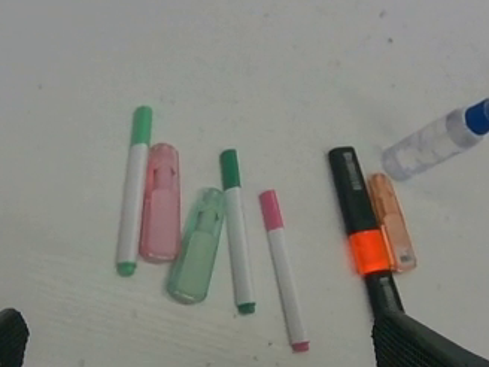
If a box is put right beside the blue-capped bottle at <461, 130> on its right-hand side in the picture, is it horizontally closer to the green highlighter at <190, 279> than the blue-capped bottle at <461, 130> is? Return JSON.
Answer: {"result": "no"}
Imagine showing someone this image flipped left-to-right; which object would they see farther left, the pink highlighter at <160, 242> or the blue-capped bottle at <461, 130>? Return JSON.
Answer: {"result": "the blue-capped bottle"}
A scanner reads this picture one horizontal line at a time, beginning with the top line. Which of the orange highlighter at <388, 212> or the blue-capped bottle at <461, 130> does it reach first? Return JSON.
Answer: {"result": "the blue-capped bottle"}
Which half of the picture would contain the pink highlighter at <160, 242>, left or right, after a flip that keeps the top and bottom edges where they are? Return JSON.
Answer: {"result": "right"}
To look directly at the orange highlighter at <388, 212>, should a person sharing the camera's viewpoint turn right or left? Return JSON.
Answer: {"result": "right"}
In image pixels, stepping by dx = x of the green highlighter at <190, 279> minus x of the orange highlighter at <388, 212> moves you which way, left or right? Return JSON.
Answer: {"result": "left"}
